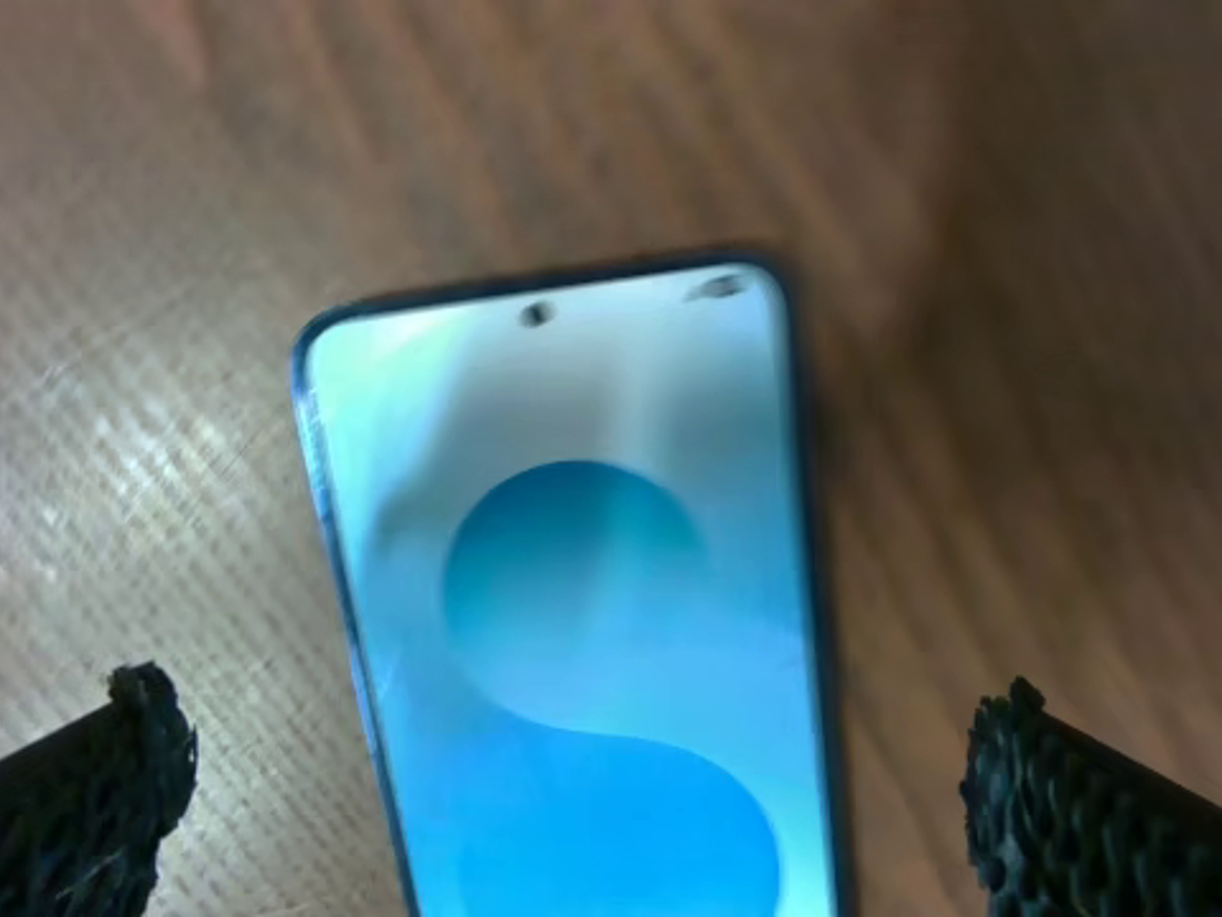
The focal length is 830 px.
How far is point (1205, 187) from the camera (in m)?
0.132
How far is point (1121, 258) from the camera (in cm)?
13.3
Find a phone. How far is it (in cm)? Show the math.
Location: (556, 444)
Endpoints: (350, 636), (820, 578)
Apparent size = √((820 − 350)² + (636 − 578)²) = 474 px
Real size ≈ 7.7 cm
Distance from the camera = focal length × real size / apparent size = 830 × 7.7 / 474 = 13.5 cm
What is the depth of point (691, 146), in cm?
12.7
